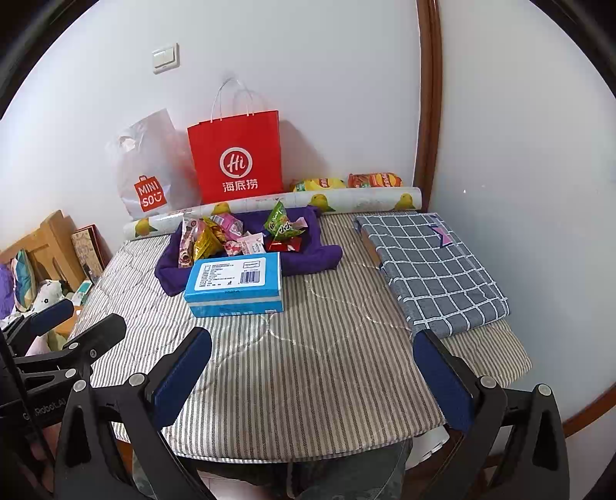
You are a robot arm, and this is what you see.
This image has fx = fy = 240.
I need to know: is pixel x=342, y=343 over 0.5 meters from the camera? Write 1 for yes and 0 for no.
0
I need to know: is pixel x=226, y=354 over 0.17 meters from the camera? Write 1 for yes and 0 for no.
1
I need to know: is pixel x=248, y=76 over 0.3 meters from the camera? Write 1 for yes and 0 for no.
1
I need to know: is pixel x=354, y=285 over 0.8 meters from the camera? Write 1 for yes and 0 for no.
0
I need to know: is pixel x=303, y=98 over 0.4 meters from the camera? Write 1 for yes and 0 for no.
1
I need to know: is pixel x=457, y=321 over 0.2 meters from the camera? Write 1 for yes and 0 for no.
1
